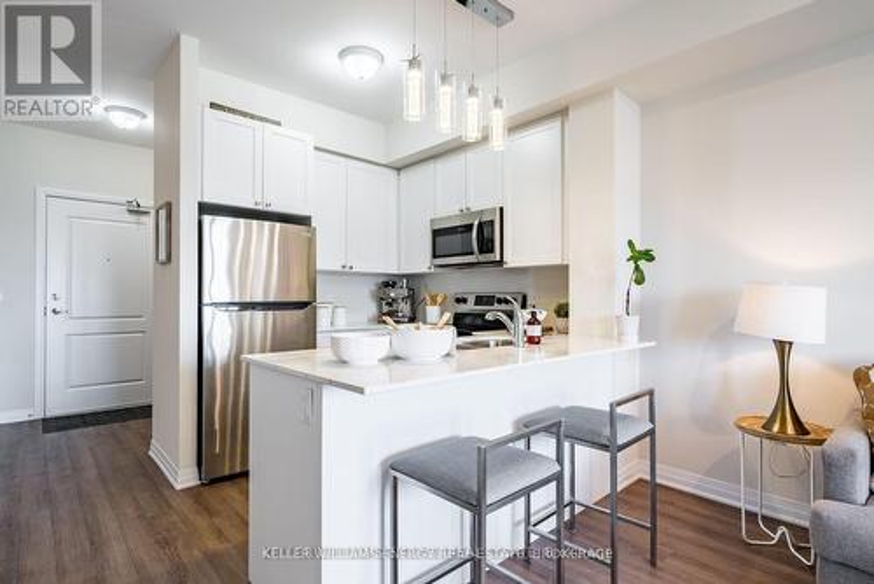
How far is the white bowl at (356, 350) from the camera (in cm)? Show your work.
Edge pixels: (330, 349), (390, 349)
Physical size ≈ 20.1 cm
Apparent size = 390 - 330 = 60 px
Focal length ≈ 450 px
Depth = focal length · physical size / apparent size = 450 · 20.1 / 60 = 150.8 cm
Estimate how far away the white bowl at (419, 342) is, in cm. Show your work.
Edge pixels: (391, 344), (454, 344)
Physical size ≈ 22.8 cm
Apparent size = 454 - 391 = 63 px
Depth = focal length · physical size / apparent size = 450 · 22.8 / 63 = 162.9 cm
